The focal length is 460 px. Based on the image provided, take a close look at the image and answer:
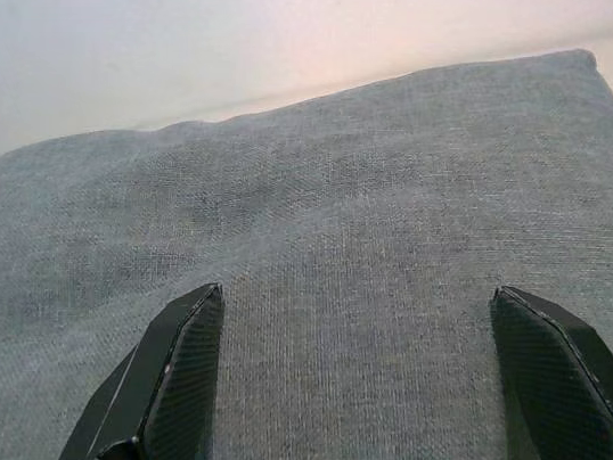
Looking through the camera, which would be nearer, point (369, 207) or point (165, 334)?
point (165, 334)

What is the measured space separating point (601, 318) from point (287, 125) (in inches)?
4.76

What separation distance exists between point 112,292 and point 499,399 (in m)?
0.103

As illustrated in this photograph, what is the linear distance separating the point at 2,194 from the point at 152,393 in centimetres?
13.9

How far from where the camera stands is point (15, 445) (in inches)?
3.91

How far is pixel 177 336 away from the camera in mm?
84

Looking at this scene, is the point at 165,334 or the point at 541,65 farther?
the point at 541,65

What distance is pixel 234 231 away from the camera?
0.144 m

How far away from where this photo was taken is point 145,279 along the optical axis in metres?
0.135

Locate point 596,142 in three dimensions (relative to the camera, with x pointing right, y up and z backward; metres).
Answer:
(0.095, 0.029, -0.148)

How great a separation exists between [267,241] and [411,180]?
1.86 inches

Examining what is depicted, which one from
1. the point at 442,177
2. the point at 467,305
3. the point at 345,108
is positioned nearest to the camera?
the point at 467,305

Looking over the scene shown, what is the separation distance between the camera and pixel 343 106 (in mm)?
187

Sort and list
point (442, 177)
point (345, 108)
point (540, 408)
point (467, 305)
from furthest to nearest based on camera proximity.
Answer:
1. point (345, 108)
2. point (442, 177)
3. point (467, 305)
4. point (540, 408)

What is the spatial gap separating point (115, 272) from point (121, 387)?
0.068m

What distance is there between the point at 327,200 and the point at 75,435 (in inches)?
3.56

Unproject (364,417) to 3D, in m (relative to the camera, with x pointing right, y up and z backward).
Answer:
(0.012, -0.038, -0.092)

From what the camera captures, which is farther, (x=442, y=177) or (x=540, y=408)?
(x=442, y=177)

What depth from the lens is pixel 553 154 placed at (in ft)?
0.469

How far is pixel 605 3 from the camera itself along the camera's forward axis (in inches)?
32.62

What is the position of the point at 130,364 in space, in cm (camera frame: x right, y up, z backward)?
(-3.0, -2.3, -7.9)

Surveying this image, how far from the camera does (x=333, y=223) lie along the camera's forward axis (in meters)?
0.128

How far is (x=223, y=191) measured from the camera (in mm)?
154
